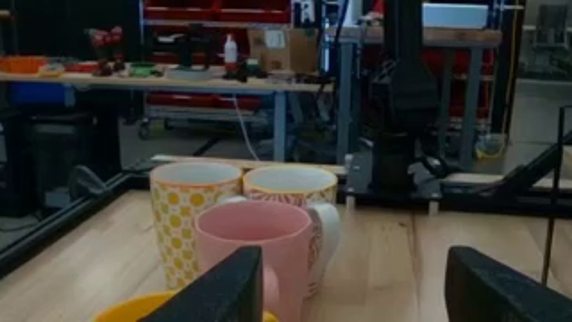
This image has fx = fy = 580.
- Estimate depth: the spot at pixel (93,38).
- 3.54 metres
- How far off is the spot at pixel (236,68) from whoever took this picture?
- 3.56 metres
- Report the depth value at the spot at pixel (326,50).
- 3.35 metres
- How far away from the viewer does the spot at pixel (445,190) sit?
- 0.78 metres
